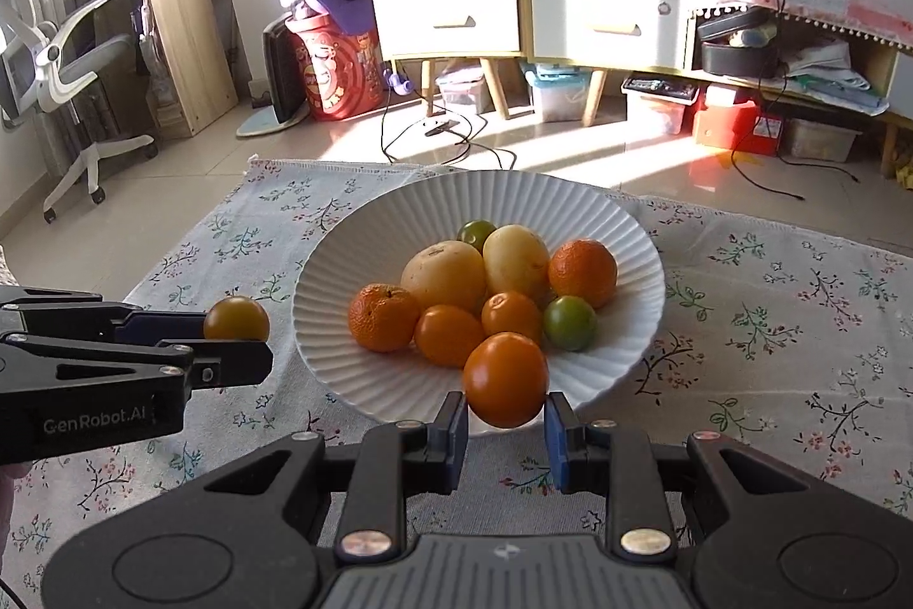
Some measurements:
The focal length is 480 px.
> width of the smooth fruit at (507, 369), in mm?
Looks like 26 millimeters.
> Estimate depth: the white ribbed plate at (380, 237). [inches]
It's roughly 12.1 inches from the lens.
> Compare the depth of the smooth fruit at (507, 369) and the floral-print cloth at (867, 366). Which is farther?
I think the floral-print cloth.
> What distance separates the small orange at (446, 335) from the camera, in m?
Roughly 0.236 meters from the viewpoint.
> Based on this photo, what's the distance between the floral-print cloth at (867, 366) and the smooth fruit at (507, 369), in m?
Looks like 0.253 meters.
